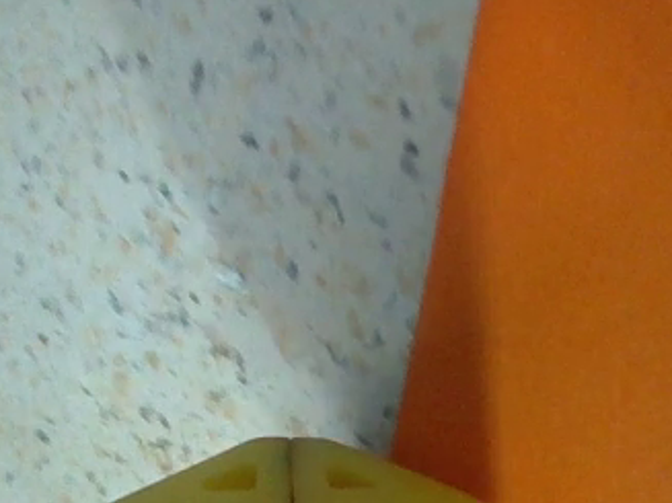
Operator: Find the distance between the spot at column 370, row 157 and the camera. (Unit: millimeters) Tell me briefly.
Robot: 90 millimeters, roughly.
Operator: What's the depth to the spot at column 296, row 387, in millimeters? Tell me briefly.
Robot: 104 millimeters.
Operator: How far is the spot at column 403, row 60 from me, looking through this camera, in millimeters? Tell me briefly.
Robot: Its depth is about 85 millimeters.
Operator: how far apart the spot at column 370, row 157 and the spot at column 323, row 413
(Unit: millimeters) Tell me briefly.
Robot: 33 millimeters or so.
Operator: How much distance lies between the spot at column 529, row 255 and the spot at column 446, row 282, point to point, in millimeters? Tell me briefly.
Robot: They're about 10 millimeters apart.
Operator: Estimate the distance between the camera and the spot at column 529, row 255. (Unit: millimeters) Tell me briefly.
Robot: The spot at column 529, row 255 sits about 79 millimeters away.
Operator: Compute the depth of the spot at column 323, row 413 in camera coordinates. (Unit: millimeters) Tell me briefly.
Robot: About 102 millimeters from the camera.
